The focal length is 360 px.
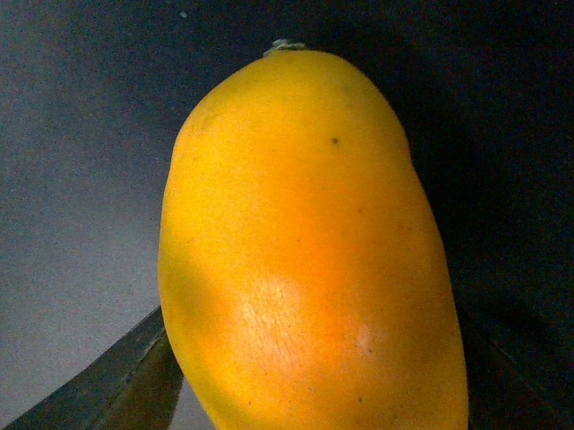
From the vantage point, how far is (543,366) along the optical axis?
0.07 m

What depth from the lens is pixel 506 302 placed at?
10.8 cm

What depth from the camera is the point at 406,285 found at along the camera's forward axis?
62mm

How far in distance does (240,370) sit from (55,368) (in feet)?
0.32

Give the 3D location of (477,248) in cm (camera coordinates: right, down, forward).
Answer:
(5.7, 0.9, 10.6)

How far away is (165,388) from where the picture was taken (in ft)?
0.26

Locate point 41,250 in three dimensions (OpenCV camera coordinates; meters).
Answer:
(-0.079, 0.010, 0.114)

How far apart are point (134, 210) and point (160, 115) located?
29 millimetres

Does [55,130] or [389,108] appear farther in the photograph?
[55,130]

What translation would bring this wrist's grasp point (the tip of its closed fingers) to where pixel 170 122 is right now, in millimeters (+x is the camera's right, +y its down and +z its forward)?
(-41, -50, 2)

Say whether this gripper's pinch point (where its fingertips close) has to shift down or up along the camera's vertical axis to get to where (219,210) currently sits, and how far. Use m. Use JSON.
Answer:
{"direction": "up", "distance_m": 0.024}

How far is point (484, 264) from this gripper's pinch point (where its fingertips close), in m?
0.05

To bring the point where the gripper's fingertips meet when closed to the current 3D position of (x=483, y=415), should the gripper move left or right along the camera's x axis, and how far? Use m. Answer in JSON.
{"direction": "right", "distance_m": 0.036}

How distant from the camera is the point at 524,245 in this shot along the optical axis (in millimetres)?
105

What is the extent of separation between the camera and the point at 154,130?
10.2cm

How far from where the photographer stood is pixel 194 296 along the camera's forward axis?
0.219 feet

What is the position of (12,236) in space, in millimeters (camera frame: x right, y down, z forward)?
(-87, 6, 112)

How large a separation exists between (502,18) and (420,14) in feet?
0.07

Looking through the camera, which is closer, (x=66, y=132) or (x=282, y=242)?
(x=282, y=242)

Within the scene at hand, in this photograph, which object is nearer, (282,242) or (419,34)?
(282,242)

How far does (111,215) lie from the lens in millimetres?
109

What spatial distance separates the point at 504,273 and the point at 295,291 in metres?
0.08

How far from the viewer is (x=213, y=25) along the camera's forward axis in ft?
0.32

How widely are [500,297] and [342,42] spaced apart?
89 millimetres
